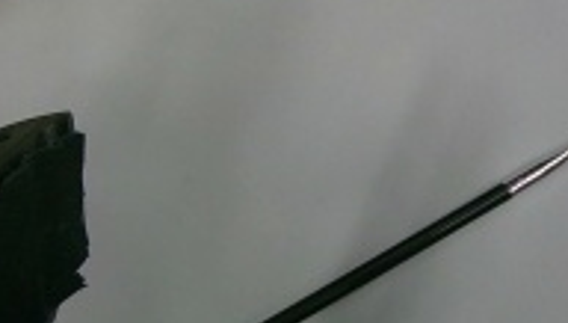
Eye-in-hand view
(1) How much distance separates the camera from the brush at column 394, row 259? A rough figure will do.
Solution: 20 centimetres
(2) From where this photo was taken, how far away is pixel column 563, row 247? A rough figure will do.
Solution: 20 centimetres
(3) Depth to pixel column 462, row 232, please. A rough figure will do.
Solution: 20 centimetres
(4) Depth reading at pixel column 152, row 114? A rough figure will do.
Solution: 22 centimetres
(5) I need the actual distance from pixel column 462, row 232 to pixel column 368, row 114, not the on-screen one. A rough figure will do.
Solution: 5 centimetres
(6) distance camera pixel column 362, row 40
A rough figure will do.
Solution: 22 centimetres
